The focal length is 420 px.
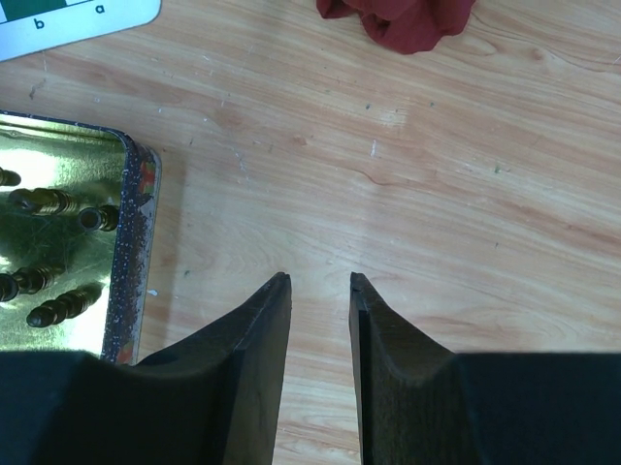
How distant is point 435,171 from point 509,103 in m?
0.07

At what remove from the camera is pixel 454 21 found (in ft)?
0.84

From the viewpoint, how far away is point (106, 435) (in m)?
0.04

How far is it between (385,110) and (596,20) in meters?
0.17

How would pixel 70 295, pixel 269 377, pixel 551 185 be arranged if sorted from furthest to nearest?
pixel 551 185, pixel 70 295, pixel 269 377

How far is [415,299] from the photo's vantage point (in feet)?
0.96

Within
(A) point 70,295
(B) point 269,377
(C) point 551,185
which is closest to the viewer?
(B) point 269,377

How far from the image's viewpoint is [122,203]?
22.6cm

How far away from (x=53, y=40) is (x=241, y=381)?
0.943 ft

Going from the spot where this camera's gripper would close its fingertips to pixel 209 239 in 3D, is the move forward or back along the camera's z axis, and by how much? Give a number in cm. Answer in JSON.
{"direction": "forward", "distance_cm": 13.4}

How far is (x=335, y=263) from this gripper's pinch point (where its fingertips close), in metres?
0.14

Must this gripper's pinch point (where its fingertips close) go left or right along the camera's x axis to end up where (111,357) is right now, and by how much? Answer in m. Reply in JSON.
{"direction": "left", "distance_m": 0.113}

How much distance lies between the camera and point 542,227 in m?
0.30

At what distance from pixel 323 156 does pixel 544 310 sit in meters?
0.20

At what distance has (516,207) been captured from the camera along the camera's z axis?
29.4cm

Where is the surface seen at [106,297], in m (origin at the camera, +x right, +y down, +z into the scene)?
(-0.132, 0.043, 0.279)

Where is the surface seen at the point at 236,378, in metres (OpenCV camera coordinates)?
(-0.012, 0.025, 0.072)

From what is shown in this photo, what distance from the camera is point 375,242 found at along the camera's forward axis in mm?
290

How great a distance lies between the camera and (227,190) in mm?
283

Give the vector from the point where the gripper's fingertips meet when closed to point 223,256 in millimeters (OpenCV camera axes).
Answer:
(-61, -3, 135)

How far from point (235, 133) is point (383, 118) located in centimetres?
10.2

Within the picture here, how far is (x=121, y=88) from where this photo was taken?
0.906ft

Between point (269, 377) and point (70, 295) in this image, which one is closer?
point (269, 377)

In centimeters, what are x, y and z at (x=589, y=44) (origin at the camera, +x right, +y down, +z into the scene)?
(20.6, -13.9, 29.2)

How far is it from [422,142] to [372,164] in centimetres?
3.9

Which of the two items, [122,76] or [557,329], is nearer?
[122,76]
